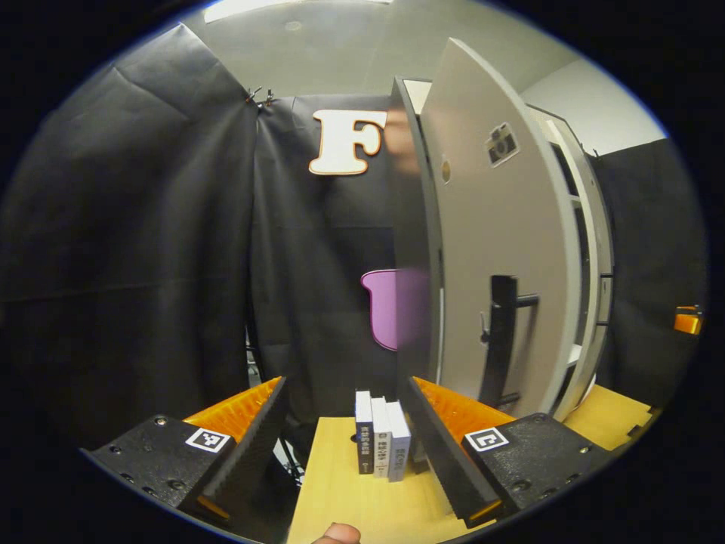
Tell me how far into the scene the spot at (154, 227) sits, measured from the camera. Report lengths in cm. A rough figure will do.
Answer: Looks like 27cm.
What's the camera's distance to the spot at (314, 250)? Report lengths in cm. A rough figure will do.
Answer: Close to 67cm.
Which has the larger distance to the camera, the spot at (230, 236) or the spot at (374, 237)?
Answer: The spot at (374, 237), by depth.
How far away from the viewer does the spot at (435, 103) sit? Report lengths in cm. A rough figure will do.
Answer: About 28cm from the camera.
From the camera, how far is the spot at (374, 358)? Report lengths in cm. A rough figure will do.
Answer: That's 70cm.
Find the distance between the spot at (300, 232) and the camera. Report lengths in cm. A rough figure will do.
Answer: 66cm.
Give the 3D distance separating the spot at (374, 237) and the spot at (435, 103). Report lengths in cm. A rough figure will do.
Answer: roughly 46cm
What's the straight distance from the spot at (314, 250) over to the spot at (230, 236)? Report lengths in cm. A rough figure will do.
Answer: That's roughly 25cm.
